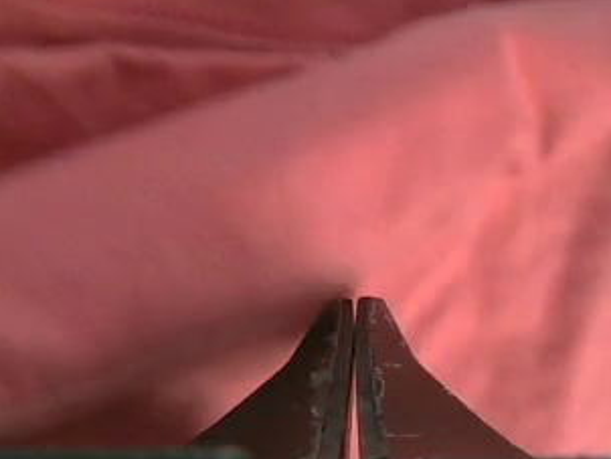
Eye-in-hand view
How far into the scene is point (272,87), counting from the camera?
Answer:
approx. 5.8 in
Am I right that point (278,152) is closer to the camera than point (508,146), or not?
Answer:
yes
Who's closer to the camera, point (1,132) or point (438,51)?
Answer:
point (1,132)
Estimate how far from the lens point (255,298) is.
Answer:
approx. 5.6 in
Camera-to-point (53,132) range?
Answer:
approx. 5.1 in
